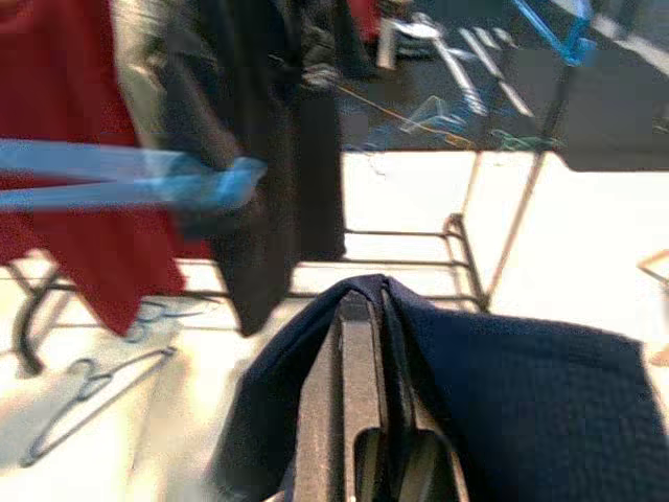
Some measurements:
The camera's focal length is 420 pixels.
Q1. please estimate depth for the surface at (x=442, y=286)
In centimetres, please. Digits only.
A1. 106.7

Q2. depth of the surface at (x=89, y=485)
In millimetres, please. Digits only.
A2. 775

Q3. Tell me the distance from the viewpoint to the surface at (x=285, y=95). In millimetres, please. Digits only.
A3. 549

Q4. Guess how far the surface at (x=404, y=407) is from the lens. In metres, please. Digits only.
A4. 0.068

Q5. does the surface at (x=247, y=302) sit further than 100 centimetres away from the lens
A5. no

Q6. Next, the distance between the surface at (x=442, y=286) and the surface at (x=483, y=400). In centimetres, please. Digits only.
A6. 103.7

